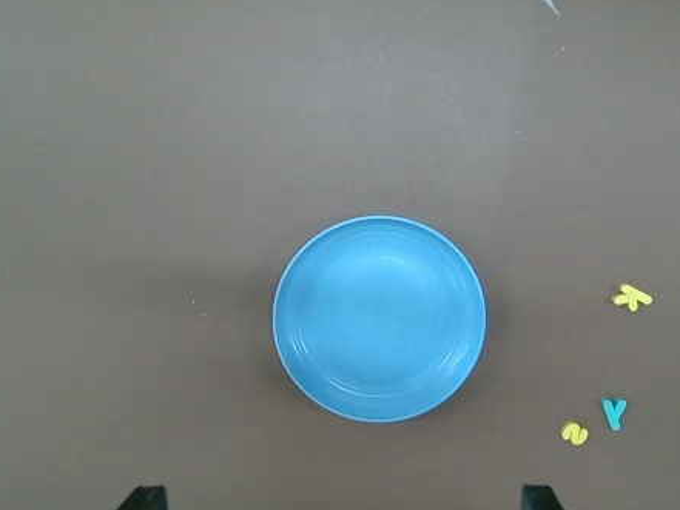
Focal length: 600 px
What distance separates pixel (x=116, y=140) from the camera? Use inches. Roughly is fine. 22 in
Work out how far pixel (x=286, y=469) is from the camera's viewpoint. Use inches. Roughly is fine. 24 in
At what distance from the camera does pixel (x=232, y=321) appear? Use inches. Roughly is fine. 23 in
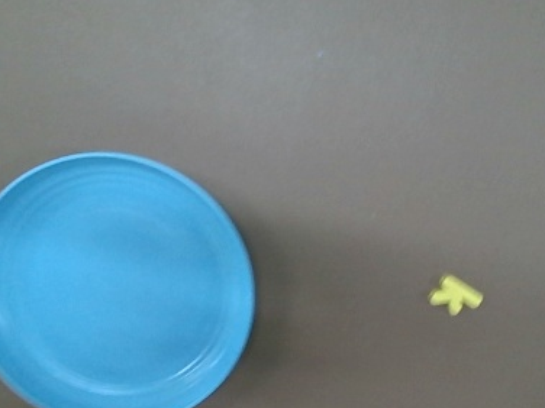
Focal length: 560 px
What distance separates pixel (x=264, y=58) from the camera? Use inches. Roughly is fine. 15 in
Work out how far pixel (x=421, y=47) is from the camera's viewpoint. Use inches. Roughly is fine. 15 in
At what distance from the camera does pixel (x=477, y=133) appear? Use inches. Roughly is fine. 16 in
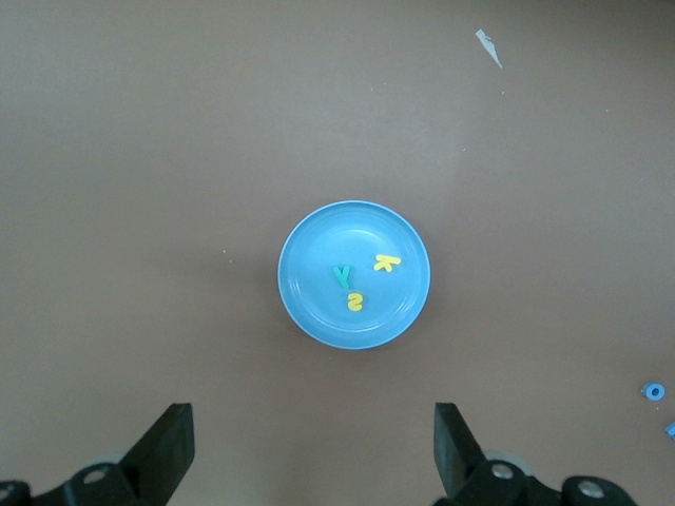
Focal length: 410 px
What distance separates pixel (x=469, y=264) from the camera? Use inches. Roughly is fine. 22 in
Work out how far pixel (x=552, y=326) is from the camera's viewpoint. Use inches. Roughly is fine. 22 in
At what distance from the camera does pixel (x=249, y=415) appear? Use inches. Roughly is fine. 23 in
